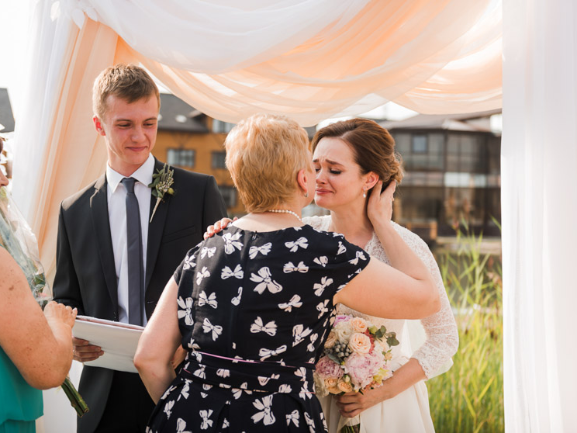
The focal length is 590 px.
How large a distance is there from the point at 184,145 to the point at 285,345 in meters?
52.4

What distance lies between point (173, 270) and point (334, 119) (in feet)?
4.34

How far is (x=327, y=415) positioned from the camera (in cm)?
247

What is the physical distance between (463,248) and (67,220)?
4450 millimetres

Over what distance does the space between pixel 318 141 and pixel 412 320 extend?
106 centimetres

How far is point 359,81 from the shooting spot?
9.19 feet

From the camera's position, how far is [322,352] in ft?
6.85

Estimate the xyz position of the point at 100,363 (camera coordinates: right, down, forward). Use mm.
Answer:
(-792, 619, 2470)

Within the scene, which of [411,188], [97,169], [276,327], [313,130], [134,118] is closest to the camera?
[276,327]

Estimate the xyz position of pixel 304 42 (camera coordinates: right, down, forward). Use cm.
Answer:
(7, -82, 276)

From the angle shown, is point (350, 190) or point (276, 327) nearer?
point (276, 327)

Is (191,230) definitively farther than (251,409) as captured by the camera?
Yes

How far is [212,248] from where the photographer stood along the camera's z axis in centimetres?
190

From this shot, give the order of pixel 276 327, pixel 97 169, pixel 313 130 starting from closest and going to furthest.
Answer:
pixel 276 327
pixel 97 169
pixel 313 130

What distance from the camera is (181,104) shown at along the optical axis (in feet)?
185

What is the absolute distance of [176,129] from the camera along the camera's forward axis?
53084 mm

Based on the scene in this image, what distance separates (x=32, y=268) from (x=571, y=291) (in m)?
2.04

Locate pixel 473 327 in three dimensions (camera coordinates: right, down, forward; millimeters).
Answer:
(1825, 1098, 5828)

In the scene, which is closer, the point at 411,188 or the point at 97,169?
the point at 97,169

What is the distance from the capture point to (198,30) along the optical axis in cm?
271

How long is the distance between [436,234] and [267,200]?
49.5 m

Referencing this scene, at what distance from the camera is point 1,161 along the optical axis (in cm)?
225

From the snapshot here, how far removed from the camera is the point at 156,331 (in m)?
1.93
